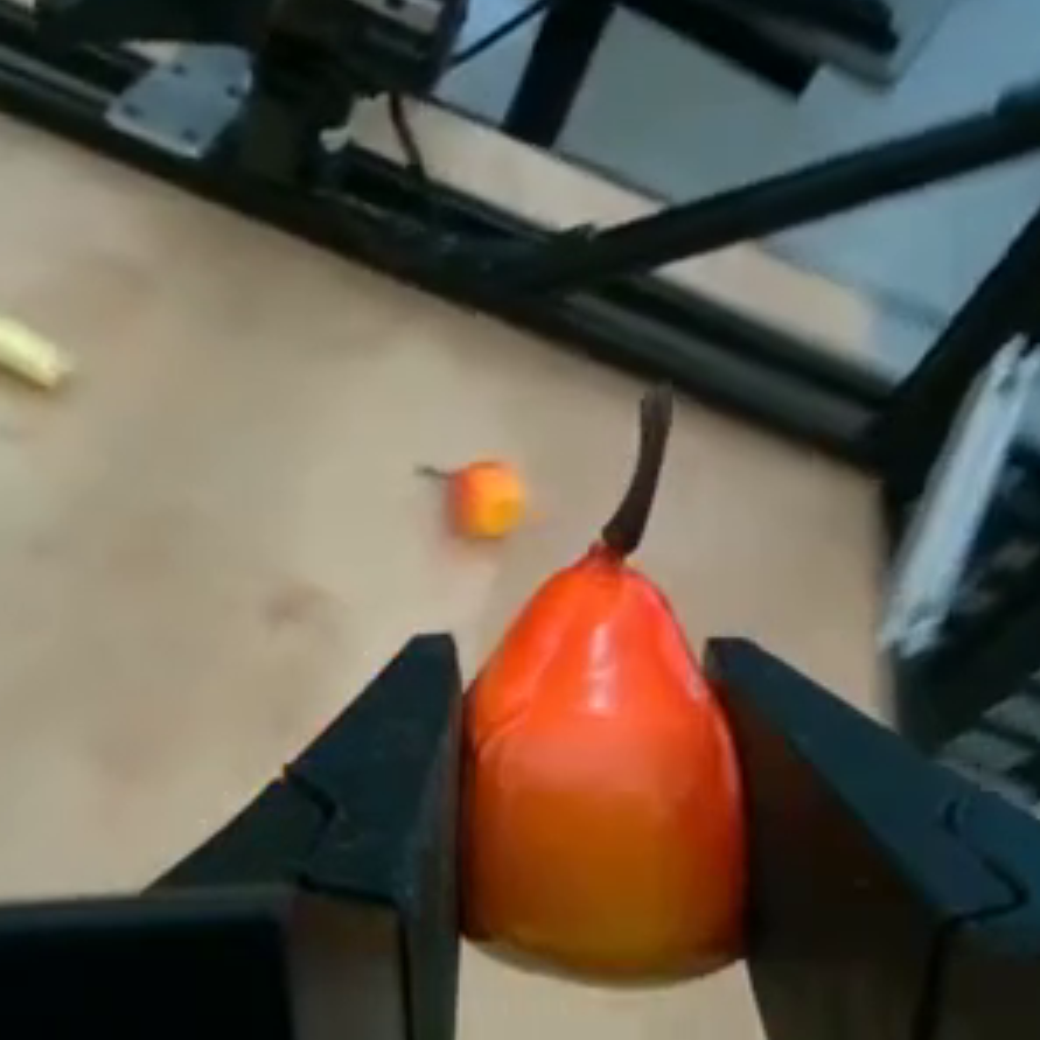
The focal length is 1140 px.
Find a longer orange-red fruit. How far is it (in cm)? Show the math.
Pixel: (604, 838)
Endpoints: (470, 686), (709, 686)
Size in pixels = 709 - 470 = 239 px
Actual size ~ 2.0 cm
Distance = focal length * actual size / size in pixels = 1140 * 2.0 / 239 = 9.5 cm
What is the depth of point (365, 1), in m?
0.371
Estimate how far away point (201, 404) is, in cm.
49.3
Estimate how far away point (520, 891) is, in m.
0.088
